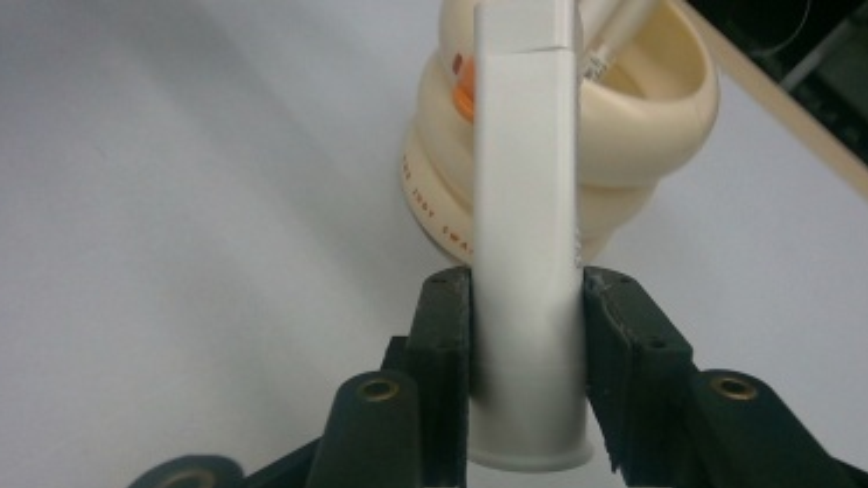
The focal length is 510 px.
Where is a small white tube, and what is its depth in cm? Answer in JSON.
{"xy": [528, 367], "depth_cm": 8.4}
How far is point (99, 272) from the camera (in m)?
0.169
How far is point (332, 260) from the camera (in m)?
0.200
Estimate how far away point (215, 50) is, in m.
0.232
